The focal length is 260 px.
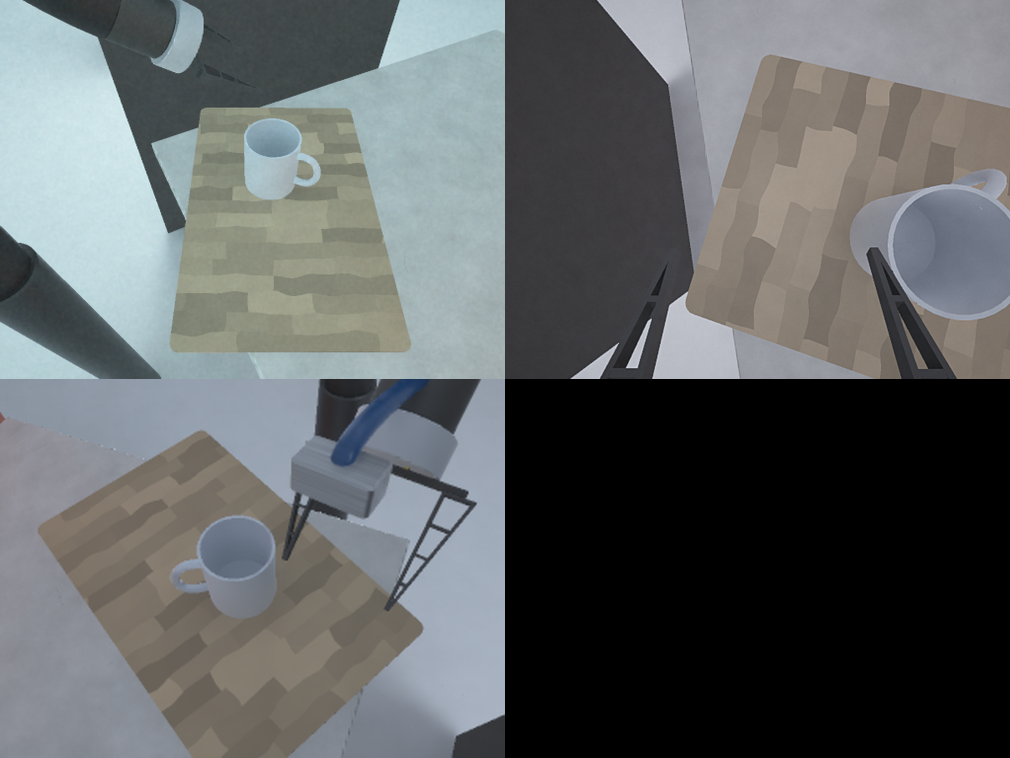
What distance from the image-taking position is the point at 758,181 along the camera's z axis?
26.5cm

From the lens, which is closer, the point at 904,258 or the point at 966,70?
the point at 904,258

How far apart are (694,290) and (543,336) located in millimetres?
327

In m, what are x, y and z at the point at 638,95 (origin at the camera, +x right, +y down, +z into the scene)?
(-0.397, -0.312, 0.860)

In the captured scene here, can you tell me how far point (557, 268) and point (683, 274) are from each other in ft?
1.739

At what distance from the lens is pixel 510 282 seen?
0.372 meters

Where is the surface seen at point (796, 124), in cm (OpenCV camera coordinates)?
(4.1, -6.9, 26.9)

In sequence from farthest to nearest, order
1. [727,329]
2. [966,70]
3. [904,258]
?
[727,329], [966,70], [904,258]

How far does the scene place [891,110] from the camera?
0.261 meters

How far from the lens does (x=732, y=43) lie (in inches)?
11.39

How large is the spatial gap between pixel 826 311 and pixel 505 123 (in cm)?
53.2

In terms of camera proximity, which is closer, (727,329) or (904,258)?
(904,258)

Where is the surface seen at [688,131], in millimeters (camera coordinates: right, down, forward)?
(-301, -252, 1128)

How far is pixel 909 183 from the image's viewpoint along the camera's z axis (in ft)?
0.820

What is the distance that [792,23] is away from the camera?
0.285 meters

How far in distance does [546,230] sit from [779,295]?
16.71 inches

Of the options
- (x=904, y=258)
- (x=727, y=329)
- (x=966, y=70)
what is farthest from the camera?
(x=727, y=329)

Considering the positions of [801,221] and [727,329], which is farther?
[727,329]

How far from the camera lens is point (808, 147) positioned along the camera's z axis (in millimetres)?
264

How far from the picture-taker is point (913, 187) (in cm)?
24.9

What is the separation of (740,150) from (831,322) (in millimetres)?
191

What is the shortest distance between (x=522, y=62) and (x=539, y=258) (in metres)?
0.341

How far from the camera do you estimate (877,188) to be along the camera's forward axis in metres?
0.253
